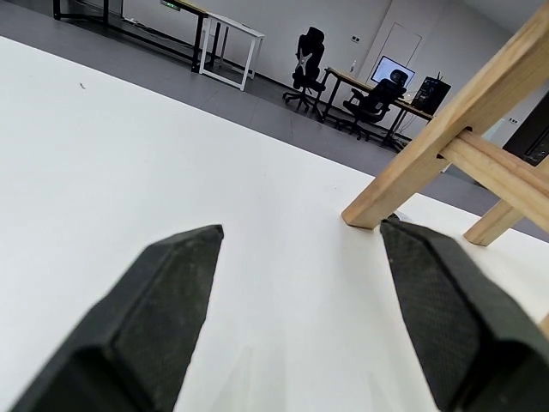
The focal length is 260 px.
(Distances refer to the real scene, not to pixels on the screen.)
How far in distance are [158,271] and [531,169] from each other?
237mm

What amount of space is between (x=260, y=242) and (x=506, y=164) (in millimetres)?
190

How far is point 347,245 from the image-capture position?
0.814ft

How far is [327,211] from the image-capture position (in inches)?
11.25

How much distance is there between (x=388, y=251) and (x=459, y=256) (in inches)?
1.14

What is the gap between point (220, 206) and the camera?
0.723 feet

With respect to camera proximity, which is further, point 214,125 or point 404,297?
point 214,125

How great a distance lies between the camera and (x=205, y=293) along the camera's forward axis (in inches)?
3.31

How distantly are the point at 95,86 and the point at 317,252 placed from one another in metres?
0.320

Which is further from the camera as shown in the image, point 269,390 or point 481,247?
point 481,247

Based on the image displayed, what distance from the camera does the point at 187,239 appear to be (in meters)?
0.075

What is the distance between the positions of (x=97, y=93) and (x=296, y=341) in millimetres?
337

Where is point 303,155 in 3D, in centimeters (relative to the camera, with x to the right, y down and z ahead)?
(2.0, -9.7, 39.4)

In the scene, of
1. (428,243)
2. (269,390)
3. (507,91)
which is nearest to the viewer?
(428,243)

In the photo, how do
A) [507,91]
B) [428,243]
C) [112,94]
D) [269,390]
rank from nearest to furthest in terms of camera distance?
[428,243] < [269,390] < [507,91] < [112,94]

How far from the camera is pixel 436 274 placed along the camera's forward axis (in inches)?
2.52

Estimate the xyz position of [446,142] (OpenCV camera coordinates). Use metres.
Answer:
(0.131, -0.064, 0.219)

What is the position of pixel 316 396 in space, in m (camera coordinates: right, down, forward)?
(0.013, 0.086, 0.127)

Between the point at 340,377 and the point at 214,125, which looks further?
the point at 214,125

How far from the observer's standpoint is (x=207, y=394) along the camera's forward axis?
10.9 centimetres

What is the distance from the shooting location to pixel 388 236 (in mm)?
93

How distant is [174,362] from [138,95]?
1.199 ft

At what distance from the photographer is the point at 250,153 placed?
0.327 meters
